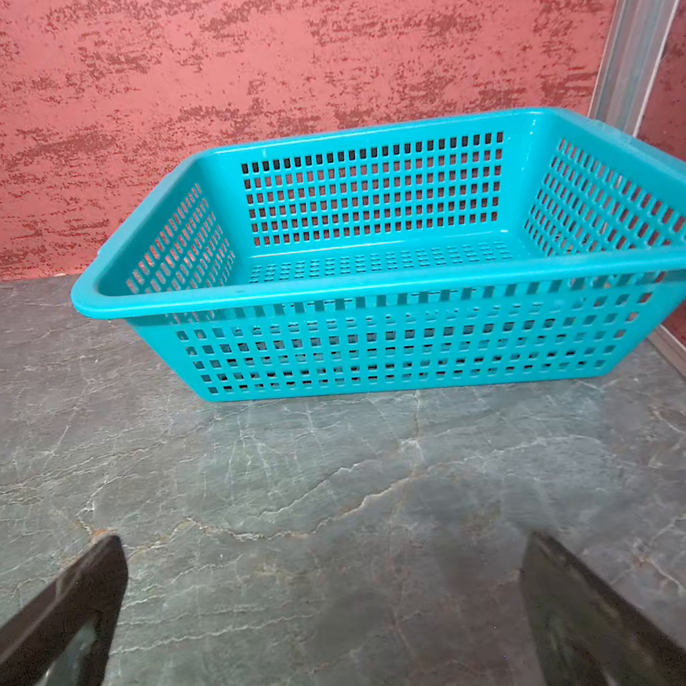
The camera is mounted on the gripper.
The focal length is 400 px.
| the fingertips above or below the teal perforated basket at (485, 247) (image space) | below |
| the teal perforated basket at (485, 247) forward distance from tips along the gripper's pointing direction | 330 millimetres |
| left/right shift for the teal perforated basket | 163 millimetres to the right |
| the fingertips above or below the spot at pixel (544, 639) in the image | above |
